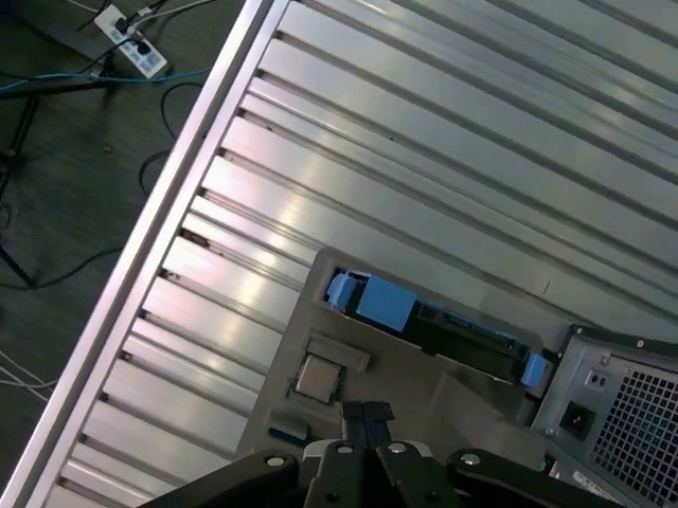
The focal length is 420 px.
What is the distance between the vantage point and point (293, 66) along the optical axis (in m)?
0.382

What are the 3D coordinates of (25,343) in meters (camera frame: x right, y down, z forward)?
(-0.885, 0.241, 1.183)

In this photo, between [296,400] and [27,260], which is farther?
[27,260]

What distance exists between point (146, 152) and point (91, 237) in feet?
0.949

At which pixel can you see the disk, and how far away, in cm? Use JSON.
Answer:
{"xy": [456, 331], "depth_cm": 22.1}

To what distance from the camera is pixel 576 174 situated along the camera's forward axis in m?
0.387

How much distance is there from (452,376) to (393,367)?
0.053m

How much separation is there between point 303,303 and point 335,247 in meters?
0.057

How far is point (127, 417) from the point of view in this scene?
36.5 centimetres

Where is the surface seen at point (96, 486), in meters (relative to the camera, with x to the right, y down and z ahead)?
(-0.209, 0.199, 0.363)

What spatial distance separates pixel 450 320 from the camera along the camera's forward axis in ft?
0.728

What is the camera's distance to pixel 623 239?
0.385 metres

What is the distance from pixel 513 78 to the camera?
1.272ft

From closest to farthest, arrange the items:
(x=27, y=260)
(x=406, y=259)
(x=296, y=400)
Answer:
(x=296, y=400) → (x=406, y=259) → (x=27, y=260)

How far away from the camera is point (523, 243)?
0.383 meters

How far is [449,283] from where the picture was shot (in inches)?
14.89

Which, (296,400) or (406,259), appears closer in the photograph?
(296,400)

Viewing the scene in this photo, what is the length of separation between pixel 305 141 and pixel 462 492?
32.7 centimetres
